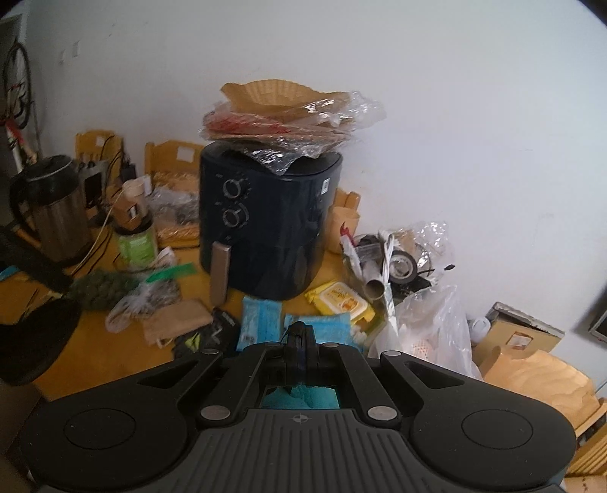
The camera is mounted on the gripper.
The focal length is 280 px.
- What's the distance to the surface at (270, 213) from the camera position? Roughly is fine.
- It's 18 in away.
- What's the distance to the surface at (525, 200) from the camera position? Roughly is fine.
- It's 23 in away.
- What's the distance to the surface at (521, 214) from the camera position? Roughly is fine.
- It's 24 in away.
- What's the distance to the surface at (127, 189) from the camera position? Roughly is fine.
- It's 20 in away.
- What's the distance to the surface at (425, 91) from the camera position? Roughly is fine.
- It's 22 in away.
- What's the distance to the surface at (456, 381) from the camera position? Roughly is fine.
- It's 3 in away.
